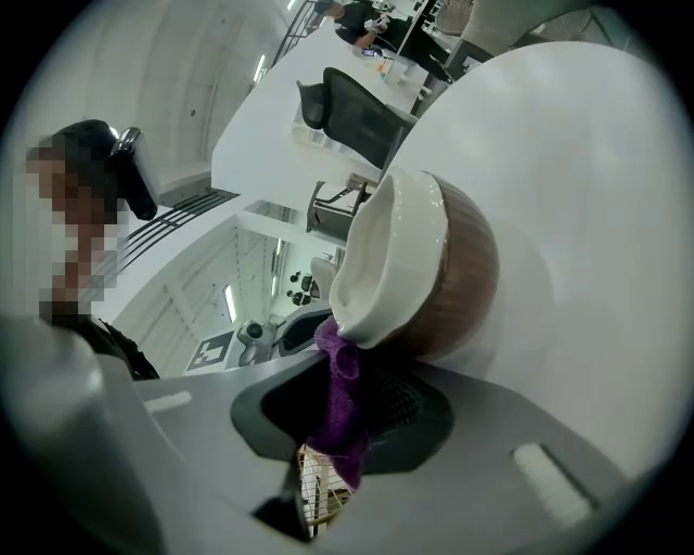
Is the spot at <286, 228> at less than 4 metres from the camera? Yes.
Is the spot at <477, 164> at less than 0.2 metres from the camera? Yes.
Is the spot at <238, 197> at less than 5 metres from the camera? Yes.
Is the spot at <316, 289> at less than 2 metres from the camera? No.
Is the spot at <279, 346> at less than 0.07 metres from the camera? No.
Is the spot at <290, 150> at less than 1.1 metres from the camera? No.
